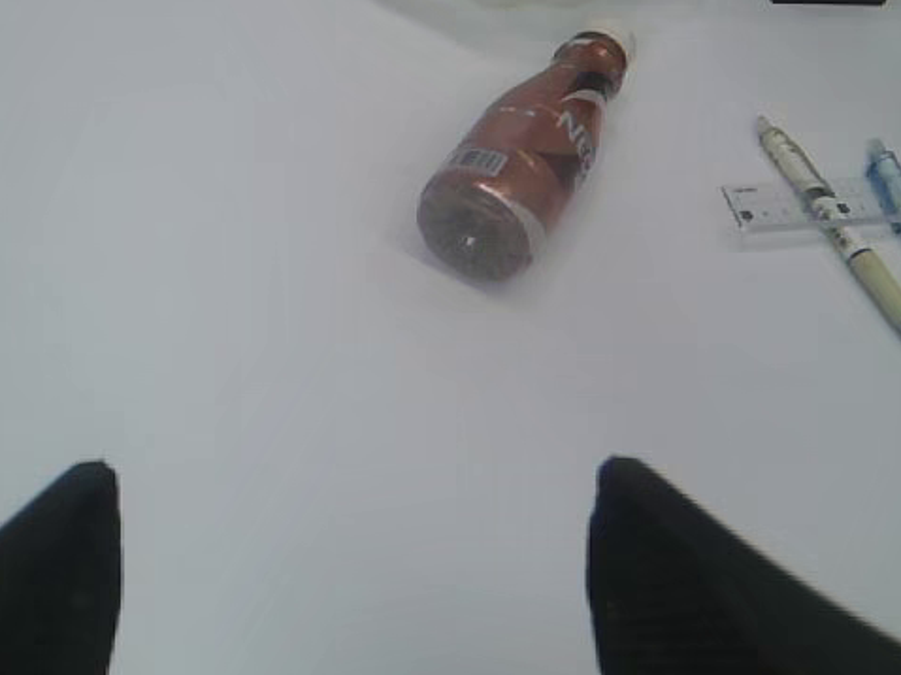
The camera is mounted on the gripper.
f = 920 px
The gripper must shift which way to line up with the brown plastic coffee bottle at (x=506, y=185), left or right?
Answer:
The answer is right.
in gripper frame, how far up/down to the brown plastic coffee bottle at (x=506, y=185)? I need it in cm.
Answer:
It's 2.8 cm down.
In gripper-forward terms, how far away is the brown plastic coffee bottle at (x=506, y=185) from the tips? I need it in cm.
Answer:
Still 27.4 cm.
